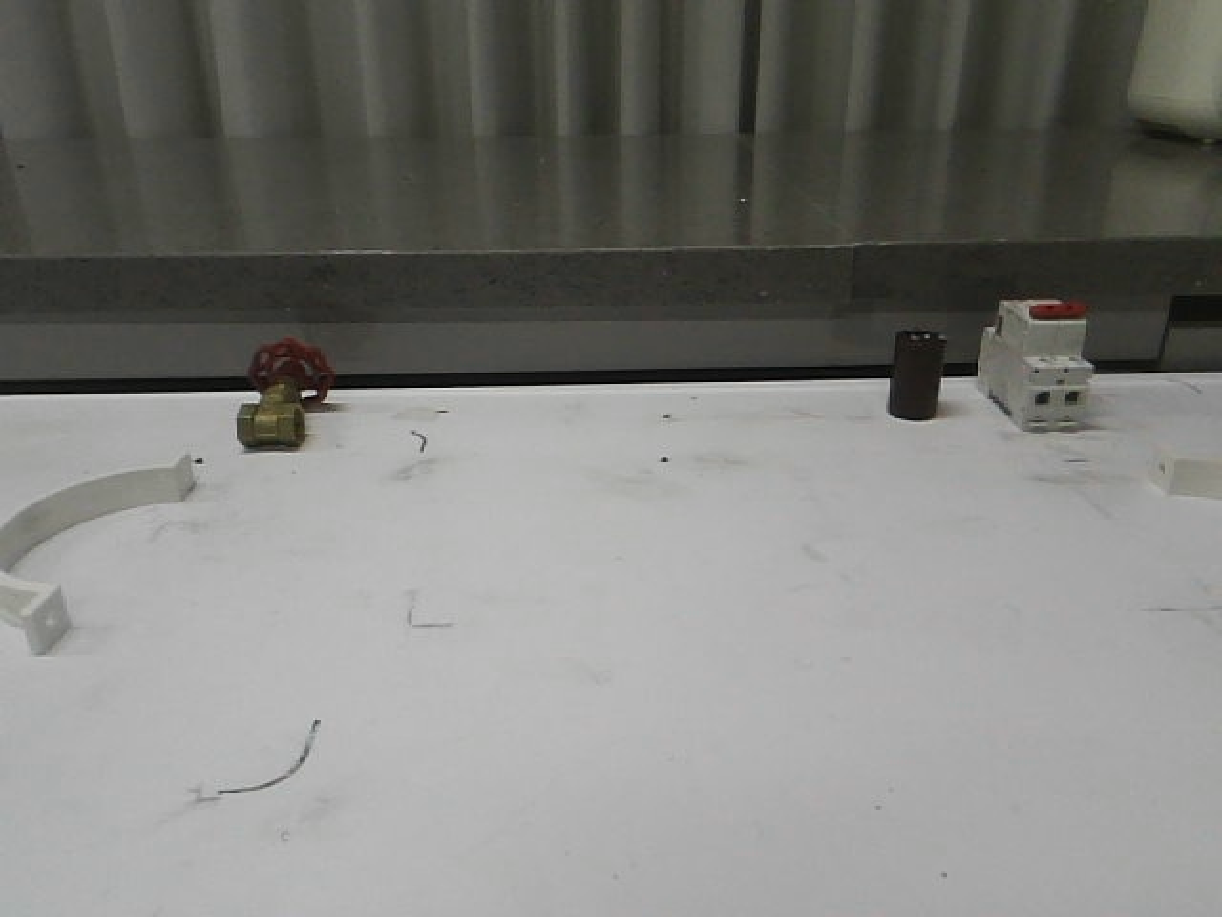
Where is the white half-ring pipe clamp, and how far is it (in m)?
(44, 616), 0.386 m
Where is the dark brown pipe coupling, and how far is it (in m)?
(917, 375), 0.577 m
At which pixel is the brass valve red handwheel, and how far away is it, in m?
(283, 367), 0.602 m
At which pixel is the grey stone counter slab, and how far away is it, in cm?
(96, 226), 128.8 cm
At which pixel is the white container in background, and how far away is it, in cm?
(1175, 77), 101.4 cm
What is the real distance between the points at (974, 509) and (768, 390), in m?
0.188
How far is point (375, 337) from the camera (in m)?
0.652
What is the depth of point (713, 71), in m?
1.186
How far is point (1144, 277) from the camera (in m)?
0.625
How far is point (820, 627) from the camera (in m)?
0.400
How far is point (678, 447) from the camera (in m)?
0.569
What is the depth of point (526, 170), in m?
1.277
